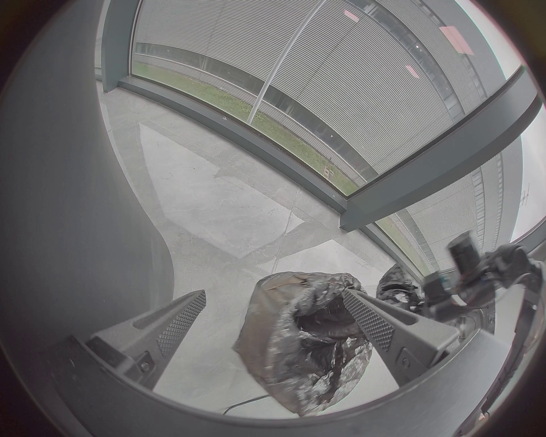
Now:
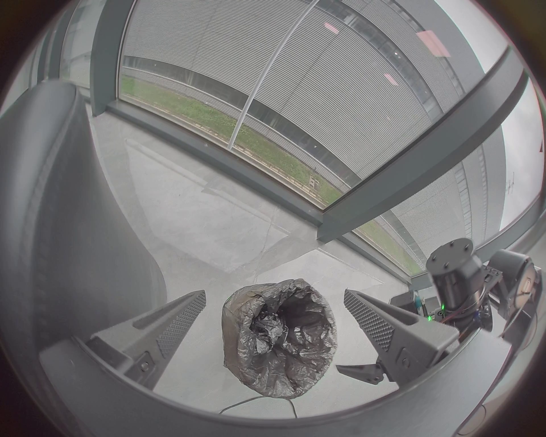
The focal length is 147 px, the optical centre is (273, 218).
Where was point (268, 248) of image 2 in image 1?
[290, 232]
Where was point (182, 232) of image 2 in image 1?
[195, 209]
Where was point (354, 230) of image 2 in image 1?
[376, 222]
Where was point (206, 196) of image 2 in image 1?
[224, 171]
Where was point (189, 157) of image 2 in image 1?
[206, 130]
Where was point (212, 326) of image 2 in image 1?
[224, 316]
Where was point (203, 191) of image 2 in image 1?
[220, 166]
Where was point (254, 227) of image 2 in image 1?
[275, 208]
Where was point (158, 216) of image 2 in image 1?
[169, 190]
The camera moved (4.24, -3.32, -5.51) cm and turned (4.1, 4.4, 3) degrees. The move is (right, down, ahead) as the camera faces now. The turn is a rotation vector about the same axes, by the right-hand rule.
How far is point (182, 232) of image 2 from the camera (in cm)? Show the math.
Match in image 1: (195, 209)
Lens distortion: too large to triangulate
Depth by eye ≈ 42.7 cm
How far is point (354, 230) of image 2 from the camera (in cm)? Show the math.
Match in image 1: (376, 222)
Lens distortion: too large to triangulate
Depth by eye ≈ 90.2 cm
